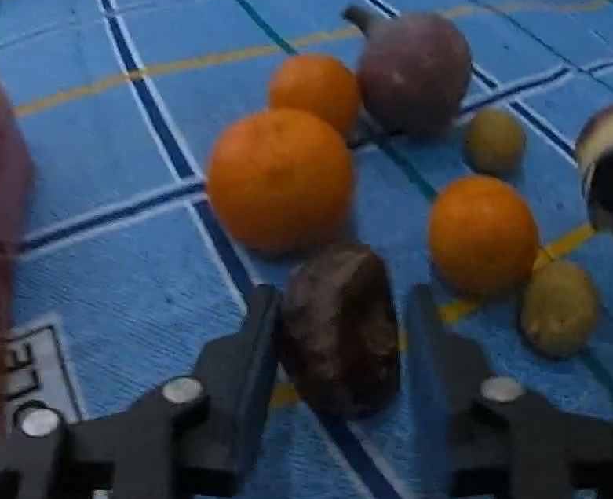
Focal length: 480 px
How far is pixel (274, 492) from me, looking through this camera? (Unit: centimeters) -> 10.9 centimeters
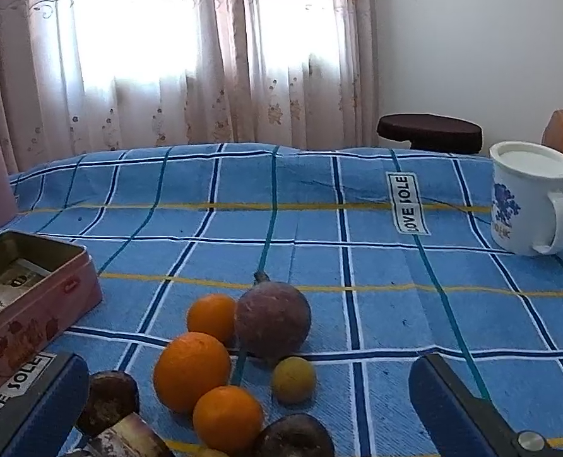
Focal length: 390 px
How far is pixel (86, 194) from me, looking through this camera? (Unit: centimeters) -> 51.2 centimeters
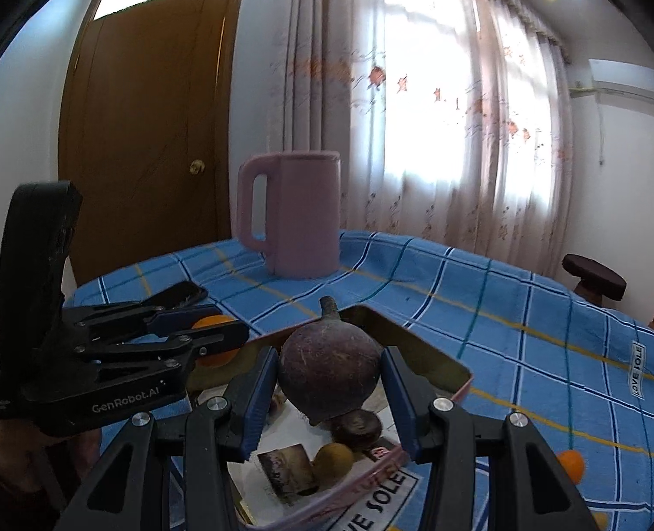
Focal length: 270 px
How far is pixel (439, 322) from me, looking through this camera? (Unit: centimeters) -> 33.1 centimeters
